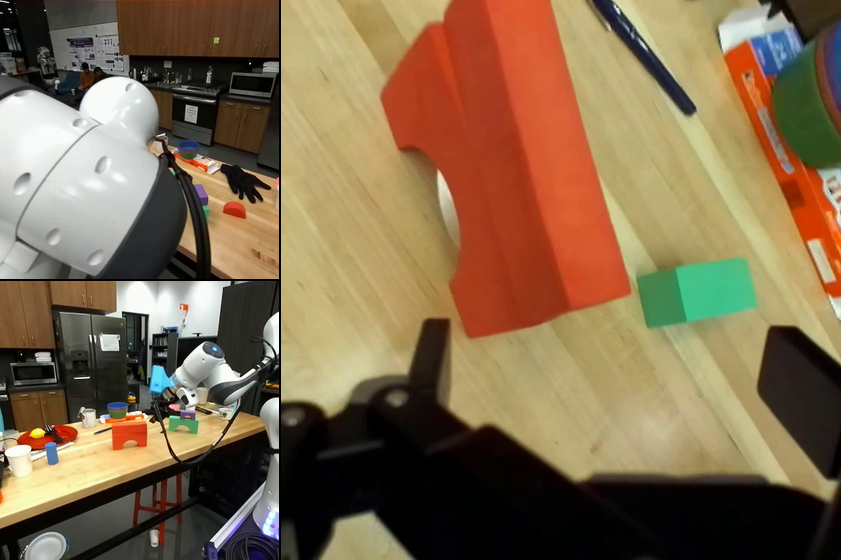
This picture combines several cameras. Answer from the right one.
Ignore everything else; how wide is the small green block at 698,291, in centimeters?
Approximately 3.8 centimeters
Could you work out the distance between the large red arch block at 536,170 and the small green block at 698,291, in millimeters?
Approximately 194 millimeters
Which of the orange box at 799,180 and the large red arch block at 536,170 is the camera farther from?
The orange box
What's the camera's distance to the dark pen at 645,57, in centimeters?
Approximately 44.6 centimeters
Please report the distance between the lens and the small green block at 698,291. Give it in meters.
Approximately 0.383 meters
